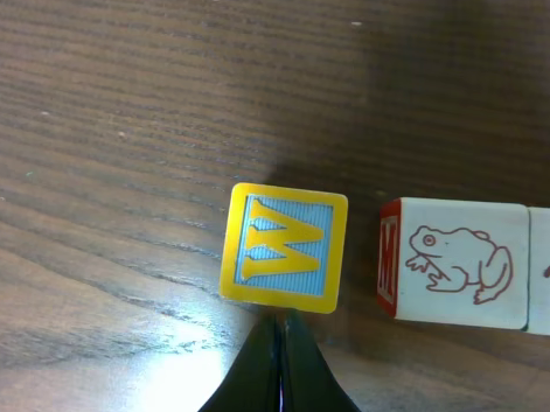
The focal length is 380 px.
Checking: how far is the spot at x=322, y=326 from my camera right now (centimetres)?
12.1cm.
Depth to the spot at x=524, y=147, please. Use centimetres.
12.0cm.
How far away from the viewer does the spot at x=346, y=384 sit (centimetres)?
11.9cm.
